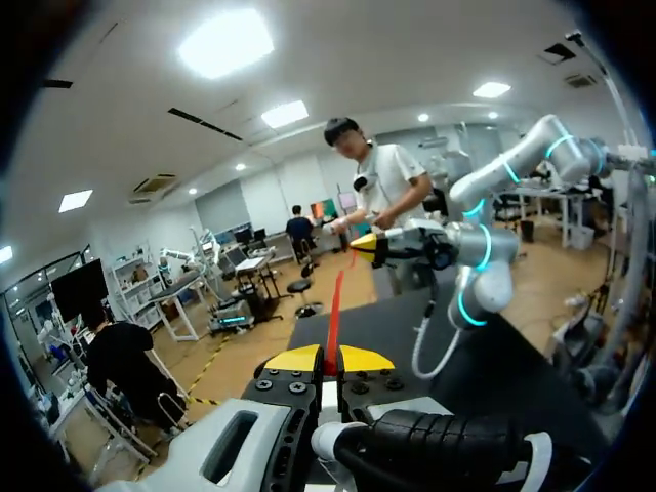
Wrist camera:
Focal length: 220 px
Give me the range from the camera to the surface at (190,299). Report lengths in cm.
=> Estimated at 449.3 cm.
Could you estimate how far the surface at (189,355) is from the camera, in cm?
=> Estimated at 209.3 cm.
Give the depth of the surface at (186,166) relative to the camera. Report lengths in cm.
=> I'd say 294.8 cm.
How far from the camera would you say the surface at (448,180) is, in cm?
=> Roughly 211.6 cm.
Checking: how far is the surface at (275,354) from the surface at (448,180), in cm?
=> Estimated: 260.5 cm.
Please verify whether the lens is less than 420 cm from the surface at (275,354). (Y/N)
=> Y.
